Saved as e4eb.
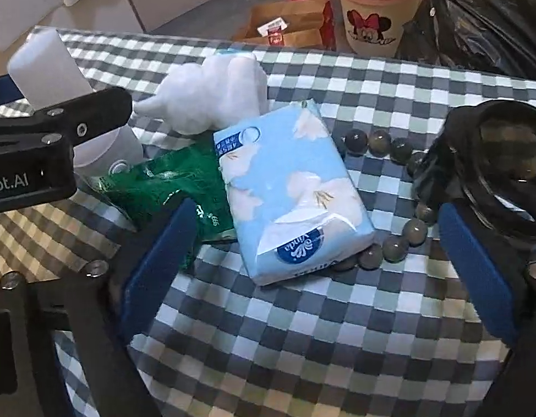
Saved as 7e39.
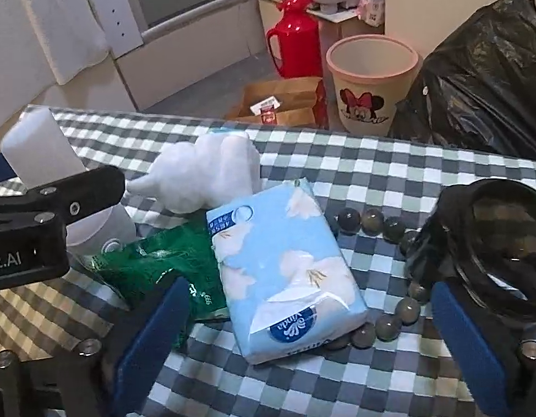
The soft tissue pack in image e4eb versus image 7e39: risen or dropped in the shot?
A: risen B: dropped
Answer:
A: risen
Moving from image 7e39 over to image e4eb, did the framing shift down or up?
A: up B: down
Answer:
B: down
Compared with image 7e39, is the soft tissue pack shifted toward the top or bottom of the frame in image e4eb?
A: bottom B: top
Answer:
B: top
